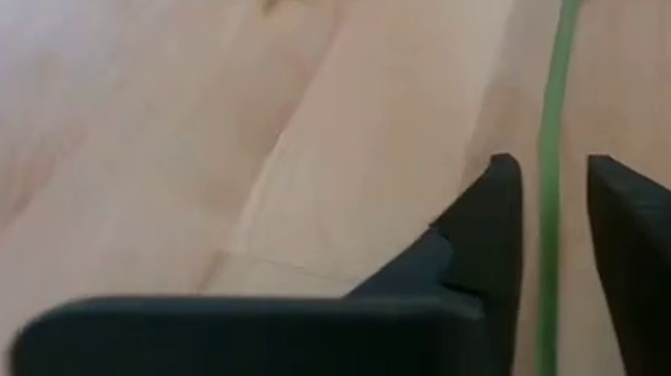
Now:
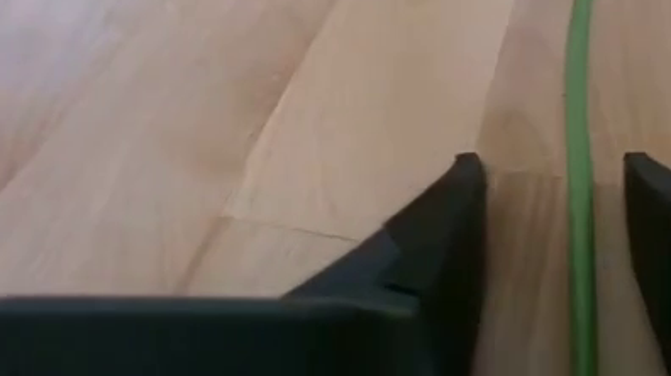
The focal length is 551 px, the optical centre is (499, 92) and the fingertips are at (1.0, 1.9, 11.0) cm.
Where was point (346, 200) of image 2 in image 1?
[338, 239]
